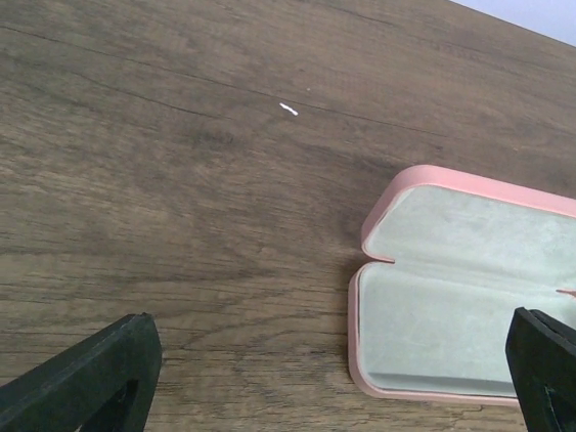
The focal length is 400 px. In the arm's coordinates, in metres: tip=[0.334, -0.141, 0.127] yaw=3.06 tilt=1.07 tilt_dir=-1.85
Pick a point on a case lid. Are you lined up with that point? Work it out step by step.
Case lid: pixel (440, 216)
Where the gripper would land if lowered straight down: (250, 398)
Offset right in the image ≈ 0.085 m
Offset up in the image ≈ 0.086 m
Image right, in the arm's axes = (cos(yaw), sin(yaw)) = (cos(3.06), sin(3.06)) = (-0.997, 0.082)
Image up, in the arm's axes = (-sin(yaw), cos(yaw)) = (-0.082, -0.997)
Move = offset right × image right + offset up × image up = 0.085 × (-0.997, 0.082) + 0.086 × (-0.082, -0.997) = (-0.092, -0.079) m
New position = tip + move = (0.334, -0.141) + (-0.092, -0.079) = (0.242, -0.220) m
Length of the move = √((-0.092)² + (-0.079)²) = 0.121 m
Lined up (within 0.02 m)? 0.121 ≥ 0.02, so no
